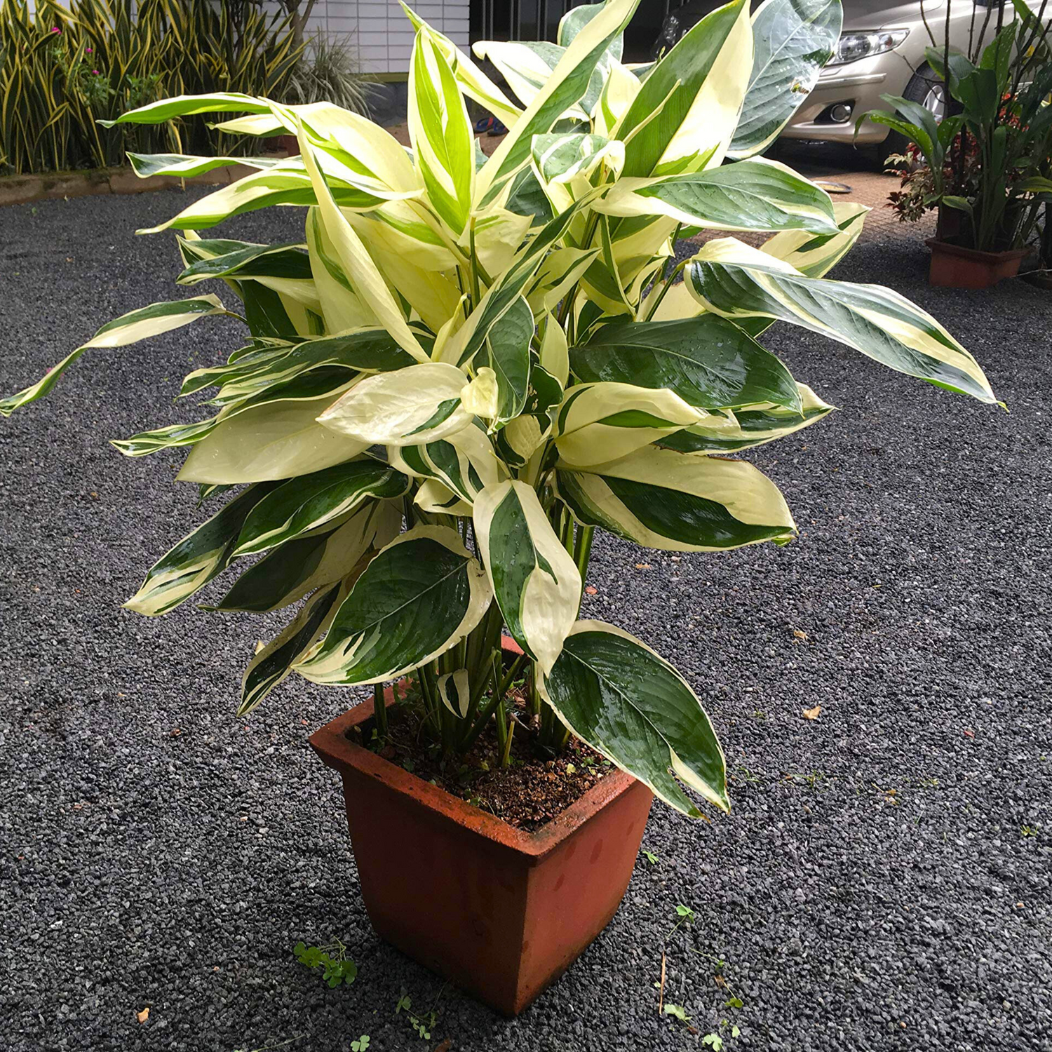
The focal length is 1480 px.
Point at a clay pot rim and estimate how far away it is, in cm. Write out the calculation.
Position in the image: (452, 804)
Opposite edges: (311, 744), (578, 826)
Size in the image = sqrt((578 - 311)**2 + (826 - 744)**2) = 279 px
Real size ~ 27.2 cm
Depth = focal length * real size / size in the image = 1480 * 27.2 / 279 = 144.3 cm
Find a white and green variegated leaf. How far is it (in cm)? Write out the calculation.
Position in the image: (833, 313)
Opposite edges: (692, 259), (993, 393)
Size in the image = sqrt((993 - 692)**2 + (393 - 259)**2) = 329 px
Real size ~ 28.3 cm
Depth = focal length * real size / size in the image = 1480 * 28.3 / 329 = 127.3 cm
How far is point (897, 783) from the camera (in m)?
1.716
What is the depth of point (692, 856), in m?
1.641
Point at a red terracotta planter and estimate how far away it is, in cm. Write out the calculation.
Position in the image: (484, 872)
Opposite edges: (311, 743), (610, 916)
Size in the image = sqrt((610 - 311)**2 + (916 - 743)**2) = 345 px
Real size ~ 34.5 cm
Depth = focal length * real size / size in the image = 1480 * 34.5 / 345 = 148.0 cm
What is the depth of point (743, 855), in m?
1.642
